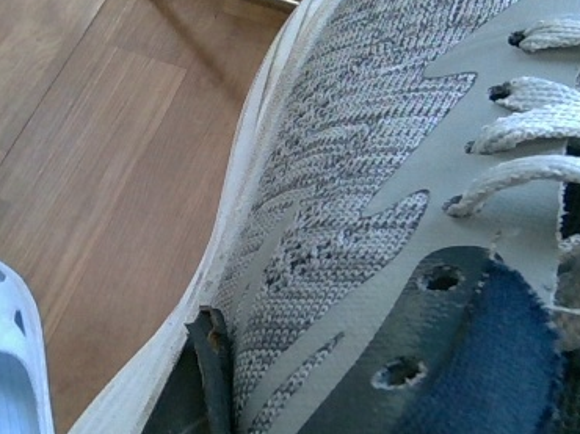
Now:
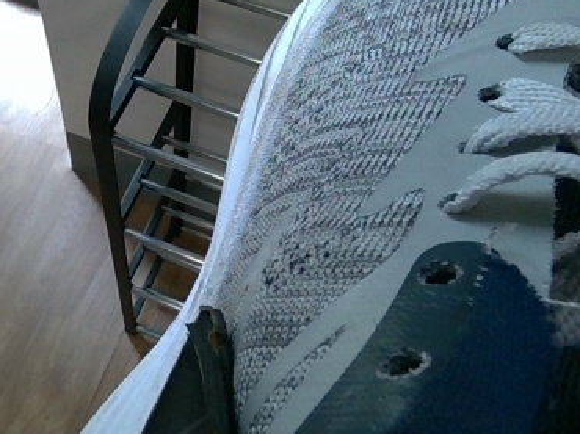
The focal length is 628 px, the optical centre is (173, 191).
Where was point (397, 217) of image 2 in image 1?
moved
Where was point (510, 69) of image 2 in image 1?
moved
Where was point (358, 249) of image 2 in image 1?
moved
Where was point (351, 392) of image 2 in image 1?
on the gripper
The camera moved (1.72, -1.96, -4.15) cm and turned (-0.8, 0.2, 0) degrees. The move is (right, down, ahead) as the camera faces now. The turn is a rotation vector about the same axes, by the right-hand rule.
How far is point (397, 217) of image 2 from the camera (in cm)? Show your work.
Same point in image 1: it moved, so can't triangulate
Depth by eye ≈ 8.6 cm
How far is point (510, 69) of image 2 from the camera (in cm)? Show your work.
Same point in image 1: it moved, so can't triangulate
Depth by eye ≈ 9.9 cm
